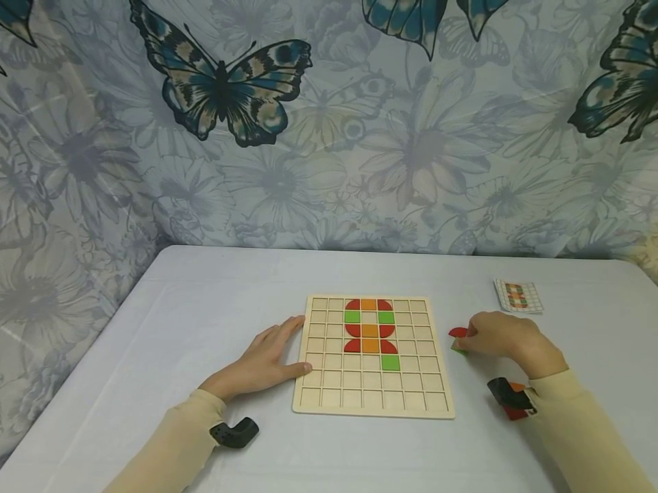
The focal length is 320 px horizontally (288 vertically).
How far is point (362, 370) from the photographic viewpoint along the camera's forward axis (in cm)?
48.6

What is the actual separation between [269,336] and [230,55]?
453 mm

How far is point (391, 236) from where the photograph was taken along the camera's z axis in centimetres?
68.1

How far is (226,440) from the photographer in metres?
0.397

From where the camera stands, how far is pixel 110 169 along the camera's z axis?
596 millimetres

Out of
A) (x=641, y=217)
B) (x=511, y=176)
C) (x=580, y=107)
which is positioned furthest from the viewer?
(x=641, y=217)

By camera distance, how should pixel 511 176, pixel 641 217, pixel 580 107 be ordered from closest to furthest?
pixel 580 107
pixel 511 176
pixel 641 217

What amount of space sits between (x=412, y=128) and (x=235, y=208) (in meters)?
0.362

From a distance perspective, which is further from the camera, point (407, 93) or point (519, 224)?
point (519, 224)

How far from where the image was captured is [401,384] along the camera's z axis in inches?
18.32

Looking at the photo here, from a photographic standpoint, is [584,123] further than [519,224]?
No

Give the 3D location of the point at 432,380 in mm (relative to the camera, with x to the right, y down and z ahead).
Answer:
(152, 219, 469)

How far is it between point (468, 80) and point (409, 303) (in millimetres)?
400

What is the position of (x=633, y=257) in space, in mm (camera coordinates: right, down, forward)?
(618, 25, 638)

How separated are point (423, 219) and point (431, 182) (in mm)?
94

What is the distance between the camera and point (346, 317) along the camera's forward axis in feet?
1.838

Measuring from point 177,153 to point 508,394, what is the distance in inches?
25.14

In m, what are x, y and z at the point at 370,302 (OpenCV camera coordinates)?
(0.076, 0.113, 0.580)

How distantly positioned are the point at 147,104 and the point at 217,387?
47.6 centimetres

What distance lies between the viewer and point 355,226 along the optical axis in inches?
27.08

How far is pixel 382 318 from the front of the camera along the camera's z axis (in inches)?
21.81

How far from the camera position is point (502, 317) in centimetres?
45.0

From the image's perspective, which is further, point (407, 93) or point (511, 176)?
point (511, 176)
